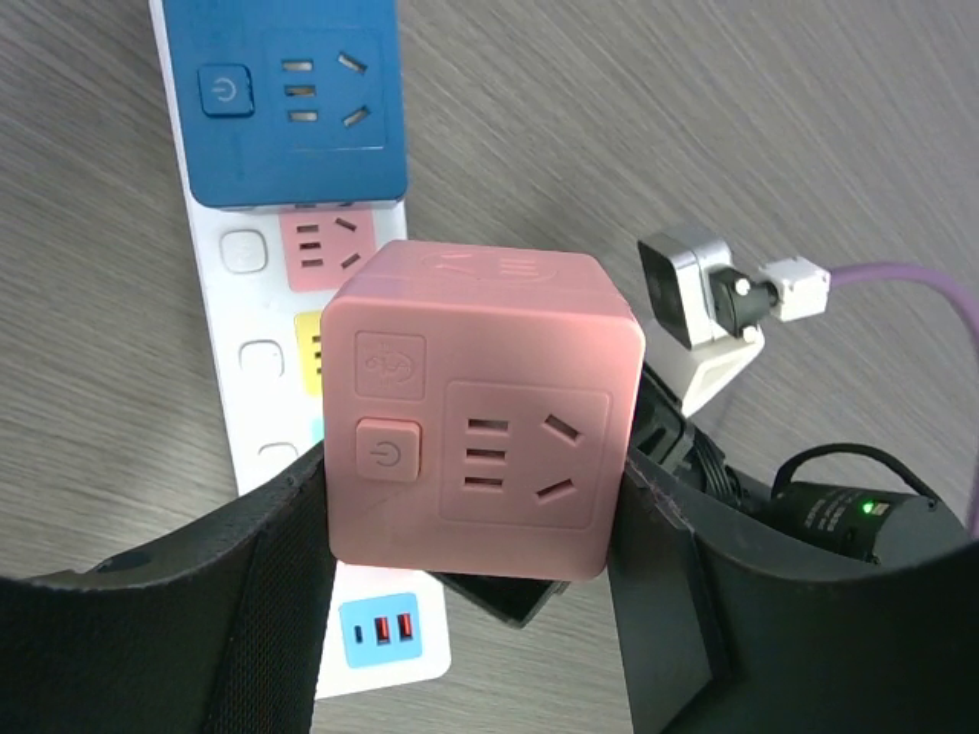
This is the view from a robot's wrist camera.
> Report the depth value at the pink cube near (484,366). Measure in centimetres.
10.8
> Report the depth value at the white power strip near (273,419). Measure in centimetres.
24.0
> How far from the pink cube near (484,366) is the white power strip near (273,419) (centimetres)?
15.9
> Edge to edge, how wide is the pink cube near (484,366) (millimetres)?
57
